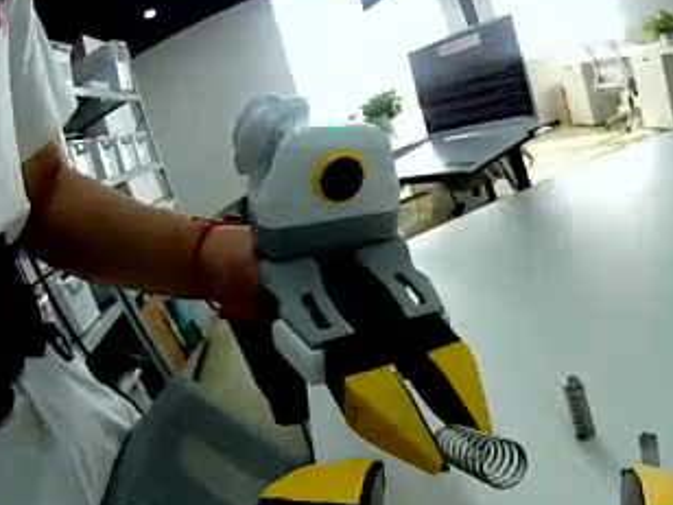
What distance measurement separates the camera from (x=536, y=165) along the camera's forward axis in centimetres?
352.5

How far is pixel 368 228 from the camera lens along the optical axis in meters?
0.241

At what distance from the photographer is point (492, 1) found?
3.846m

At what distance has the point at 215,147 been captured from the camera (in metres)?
4.129

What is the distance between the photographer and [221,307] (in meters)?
0.308

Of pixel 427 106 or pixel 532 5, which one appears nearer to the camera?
pixel 427 106

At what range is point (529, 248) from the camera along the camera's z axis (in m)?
0.617

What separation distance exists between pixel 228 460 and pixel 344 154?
29.6 cm

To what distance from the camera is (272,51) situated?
12.884ft

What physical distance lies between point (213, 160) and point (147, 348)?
8.202ft

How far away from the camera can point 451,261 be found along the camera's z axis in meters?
0.698

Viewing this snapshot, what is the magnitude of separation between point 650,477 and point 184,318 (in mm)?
2576

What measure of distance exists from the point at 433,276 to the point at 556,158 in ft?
11.142

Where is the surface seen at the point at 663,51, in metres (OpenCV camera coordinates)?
(2.398, -1.615, 2.656)

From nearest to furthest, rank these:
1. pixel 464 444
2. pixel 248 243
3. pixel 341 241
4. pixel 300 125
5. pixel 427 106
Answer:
1. pixel 464 444
2. pixel 300 125
3. pixel 341 241
4. pixel 248 243
5. pixel 427 106

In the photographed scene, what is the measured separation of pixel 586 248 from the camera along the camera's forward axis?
0.543 metres

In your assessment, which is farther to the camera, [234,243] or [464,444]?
[234,243]

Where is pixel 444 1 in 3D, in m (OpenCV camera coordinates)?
(0.859, -2.350, 3.782)

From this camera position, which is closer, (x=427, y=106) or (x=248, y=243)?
(x=248, y=243)

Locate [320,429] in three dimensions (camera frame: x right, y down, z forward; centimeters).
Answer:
(-2.6, 18.1, 46.0)

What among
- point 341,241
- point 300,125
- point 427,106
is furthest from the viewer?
point 427,106

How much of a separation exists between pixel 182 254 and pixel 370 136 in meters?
0.176
